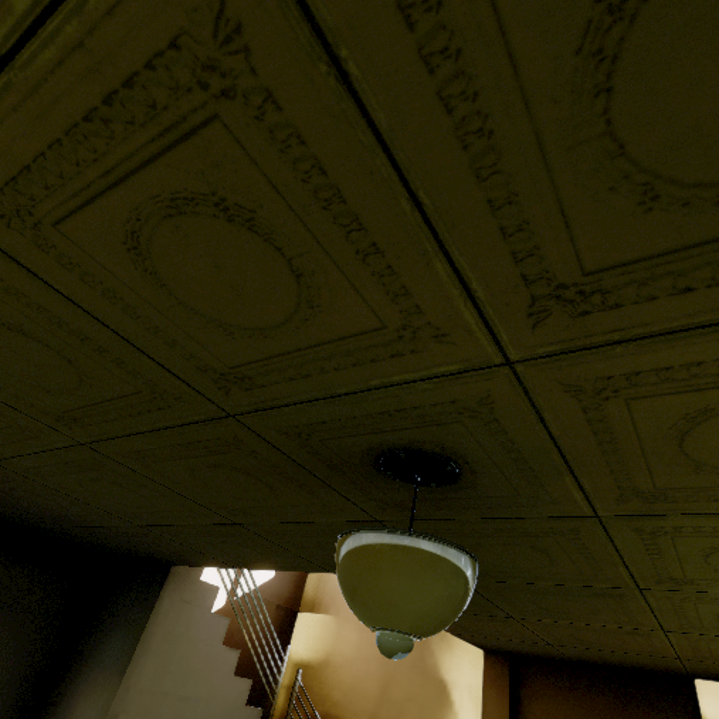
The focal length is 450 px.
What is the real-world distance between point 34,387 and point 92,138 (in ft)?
4.25

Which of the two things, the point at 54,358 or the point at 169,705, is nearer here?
the point at 54,358

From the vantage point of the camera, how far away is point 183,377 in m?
1.49

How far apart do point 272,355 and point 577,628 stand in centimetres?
341

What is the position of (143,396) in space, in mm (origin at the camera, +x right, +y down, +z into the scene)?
(-752, 125, 1661)

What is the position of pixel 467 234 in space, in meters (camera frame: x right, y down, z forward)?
(0.20, -0.23, 0.83)

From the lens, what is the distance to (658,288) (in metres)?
0.83

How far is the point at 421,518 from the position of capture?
2.09 meters

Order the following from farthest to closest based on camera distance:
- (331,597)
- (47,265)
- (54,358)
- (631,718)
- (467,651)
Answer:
1. (331,597)
2. (467,651)
3. (631,718)
4. (54,358)
5. (47,265)

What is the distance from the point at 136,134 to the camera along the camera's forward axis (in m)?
0.82

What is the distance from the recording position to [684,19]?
0.51 m

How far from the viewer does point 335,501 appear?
214 cm

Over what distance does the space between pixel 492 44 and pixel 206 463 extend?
1925 millimetres

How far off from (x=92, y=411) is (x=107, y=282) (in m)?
0.89

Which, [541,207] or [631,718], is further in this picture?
[631,718]

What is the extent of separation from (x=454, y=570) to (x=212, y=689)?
174 inches

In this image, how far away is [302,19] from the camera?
0.61 meters

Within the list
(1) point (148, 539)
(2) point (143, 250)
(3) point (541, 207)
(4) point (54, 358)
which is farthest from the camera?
(1) point (148, 539)

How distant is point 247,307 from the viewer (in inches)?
44.8

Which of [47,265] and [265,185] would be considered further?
[47,265]

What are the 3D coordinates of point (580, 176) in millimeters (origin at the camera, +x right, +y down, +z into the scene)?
(354, -293, 692)

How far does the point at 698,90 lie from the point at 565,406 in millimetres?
794

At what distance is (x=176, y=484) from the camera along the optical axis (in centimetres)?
240
